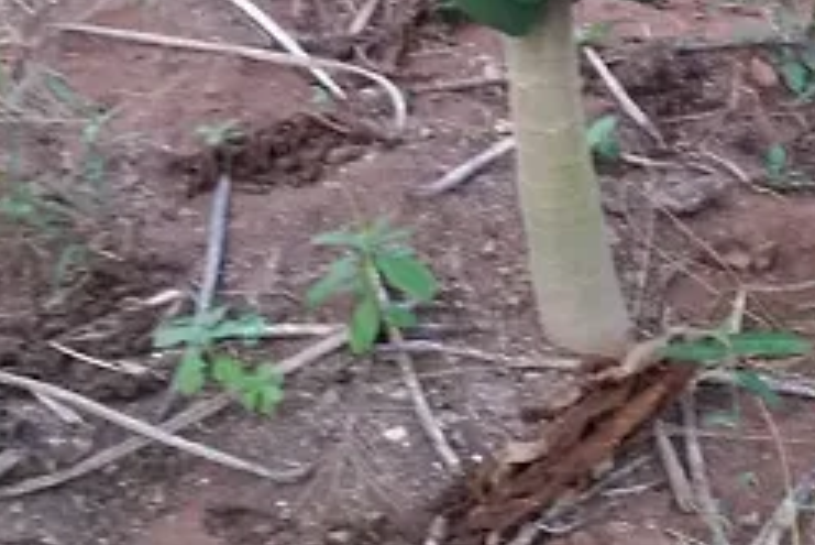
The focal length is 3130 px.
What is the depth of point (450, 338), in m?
3.390
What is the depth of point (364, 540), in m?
3.110
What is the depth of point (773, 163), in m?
3.698
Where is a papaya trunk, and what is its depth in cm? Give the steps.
Location: (562, 193)
Edge pixels: (549, 1), (588, 355)
Size in the image = √((588 - 549)² + (355 - 1)²) = 356 px
Real size ≈ 35.7 cm
Distance = focal length × real size / size in the image = 3130 × 35.7 / 356 = 313.9 cm
